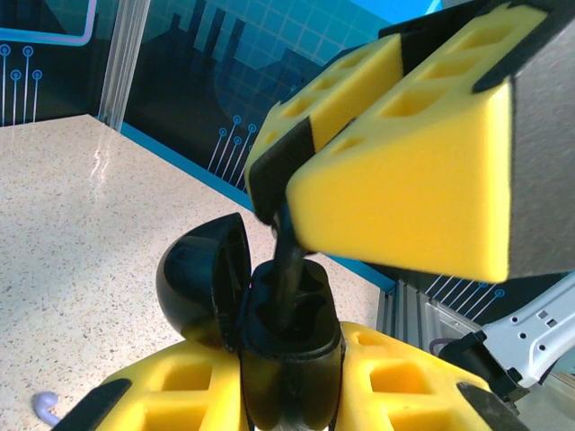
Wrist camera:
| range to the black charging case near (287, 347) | 6.3 centimeters |
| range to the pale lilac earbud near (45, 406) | 29.0 centimeters |
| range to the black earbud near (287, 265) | 7.0 centimeters |
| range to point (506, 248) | 6.0 centimeters |
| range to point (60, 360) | 33.0 centimeters |
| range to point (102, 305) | 39.5 centimeters |
